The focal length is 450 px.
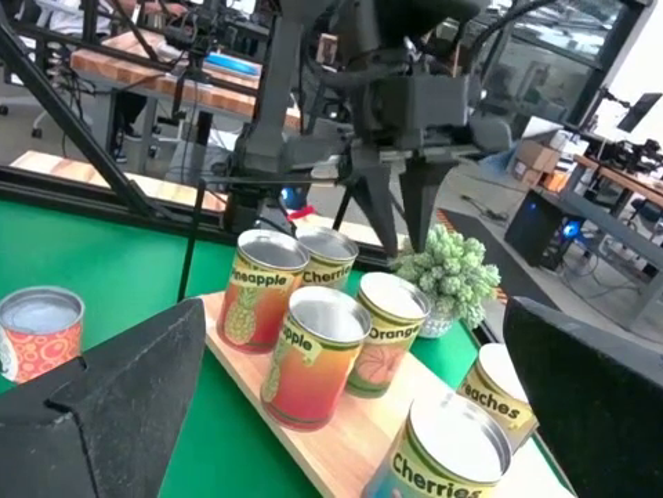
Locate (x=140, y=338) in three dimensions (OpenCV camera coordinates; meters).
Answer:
(-0.035, 0.016, 0.082)

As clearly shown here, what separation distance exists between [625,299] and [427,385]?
12.175 feet

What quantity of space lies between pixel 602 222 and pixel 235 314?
3.691 meters

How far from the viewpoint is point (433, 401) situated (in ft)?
0.982

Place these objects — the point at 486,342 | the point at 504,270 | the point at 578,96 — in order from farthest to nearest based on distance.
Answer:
the point at 578,96
the point at 504,270
the point at 486,342

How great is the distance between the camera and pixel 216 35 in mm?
1717

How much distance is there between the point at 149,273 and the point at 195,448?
25.5 cm

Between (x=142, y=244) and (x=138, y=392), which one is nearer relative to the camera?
(x=138, y=392)

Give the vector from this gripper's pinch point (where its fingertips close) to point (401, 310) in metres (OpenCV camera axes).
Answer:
(0.052, 0.035, 0.285)

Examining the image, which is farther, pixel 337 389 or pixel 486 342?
pixel 486 342

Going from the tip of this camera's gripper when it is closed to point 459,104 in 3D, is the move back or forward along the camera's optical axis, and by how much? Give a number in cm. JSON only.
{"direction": "forward", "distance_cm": 18.6}

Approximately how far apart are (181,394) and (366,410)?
13.63 inches

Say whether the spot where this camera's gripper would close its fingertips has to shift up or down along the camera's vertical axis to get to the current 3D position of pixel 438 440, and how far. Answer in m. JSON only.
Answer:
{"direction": "down", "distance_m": 0.097}

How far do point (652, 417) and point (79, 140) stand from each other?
2.155 feet

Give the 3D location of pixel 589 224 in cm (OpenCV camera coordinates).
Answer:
(211.4, -19.9, 372.8)

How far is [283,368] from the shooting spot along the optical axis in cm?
35.5

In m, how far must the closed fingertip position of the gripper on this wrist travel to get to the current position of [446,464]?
0.192

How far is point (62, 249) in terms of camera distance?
53.7 cm

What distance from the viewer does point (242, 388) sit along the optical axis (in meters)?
0.398

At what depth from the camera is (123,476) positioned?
7.1 cm

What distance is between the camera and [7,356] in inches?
13.98

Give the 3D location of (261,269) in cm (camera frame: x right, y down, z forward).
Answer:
(-6.0, 1.7, 38.6)

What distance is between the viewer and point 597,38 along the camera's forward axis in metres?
4.550

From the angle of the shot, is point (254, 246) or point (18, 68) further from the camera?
point (18, 68)

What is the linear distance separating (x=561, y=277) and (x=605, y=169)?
897 millimetres

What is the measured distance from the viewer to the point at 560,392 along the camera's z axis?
87 mm

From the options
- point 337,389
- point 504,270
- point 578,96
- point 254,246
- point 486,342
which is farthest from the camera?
point 578,96
